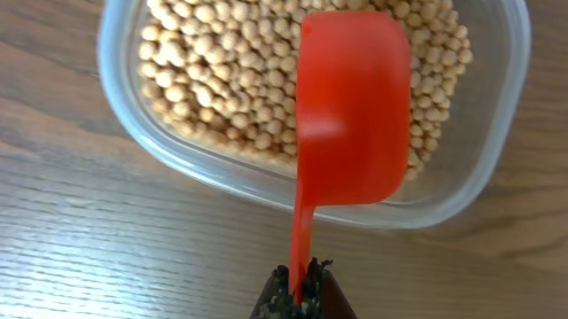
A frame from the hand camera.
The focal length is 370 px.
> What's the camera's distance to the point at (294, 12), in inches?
6 inches.
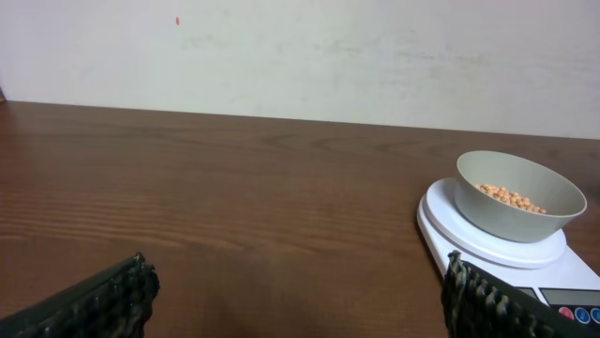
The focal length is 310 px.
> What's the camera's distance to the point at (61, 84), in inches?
23 inches.
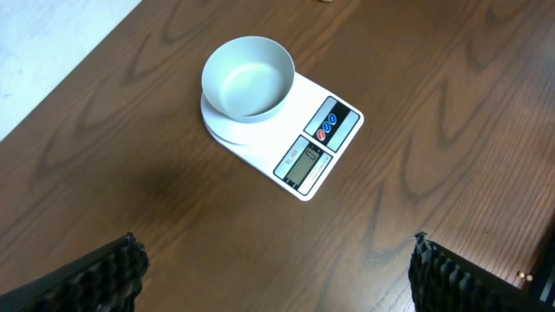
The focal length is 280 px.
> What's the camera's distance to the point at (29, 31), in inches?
16 inches.
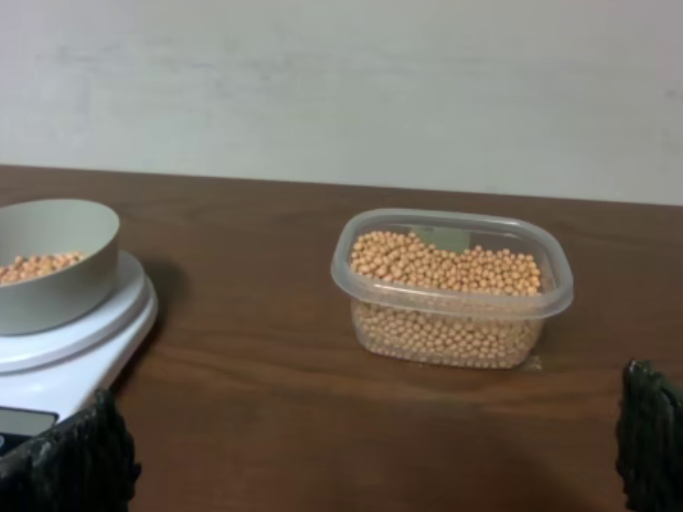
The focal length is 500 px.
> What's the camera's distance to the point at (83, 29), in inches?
23 inches.
